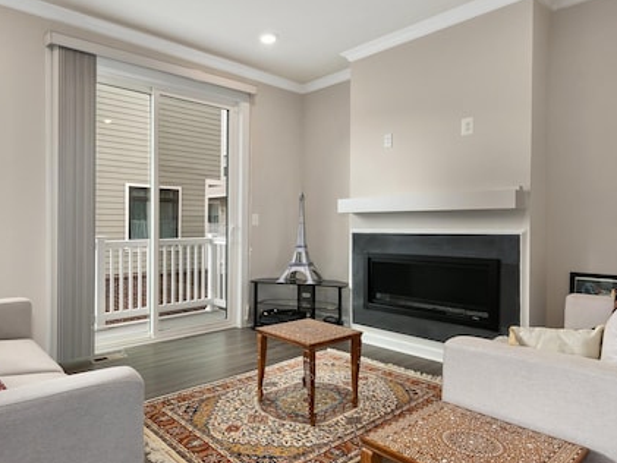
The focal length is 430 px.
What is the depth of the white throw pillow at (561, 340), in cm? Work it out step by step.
Edge pixels: (508, 342), (601, 342)
Real size ≈ 35.6 cm
Size in pixels = 601 - 508 = 93 px
Depth = focal length * real size / size in pixels = 430 * 35.6 / 93 = 164.6 cm
